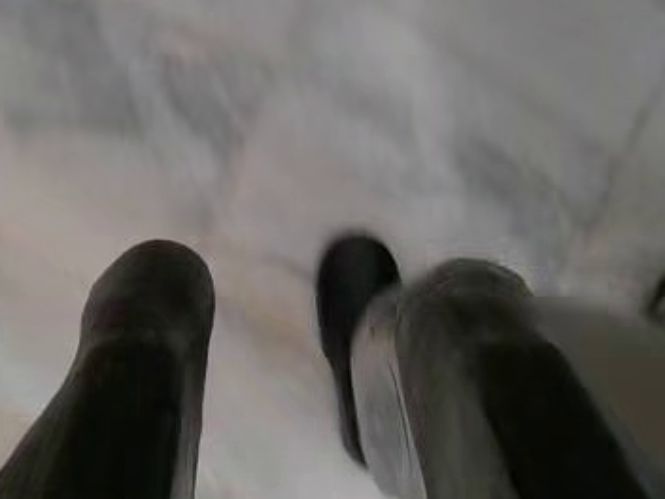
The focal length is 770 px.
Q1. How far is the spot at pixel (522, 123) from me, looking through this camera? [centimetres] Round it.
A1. Approximately 64 cm

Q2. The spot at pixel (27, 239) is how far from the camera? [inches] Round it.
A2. Approximately 24 in

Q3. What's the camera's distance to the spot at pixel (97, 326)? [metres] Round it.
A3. Approximately 0.08 m

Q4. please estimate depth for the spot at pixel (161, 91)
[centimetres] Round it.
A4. Approximately 61 cm

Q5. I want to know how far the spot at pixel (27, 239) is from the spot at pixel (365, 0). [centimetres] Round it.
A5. Approximately 34 cm

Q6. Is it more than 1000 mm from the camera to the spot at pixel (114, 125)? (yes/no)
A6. No

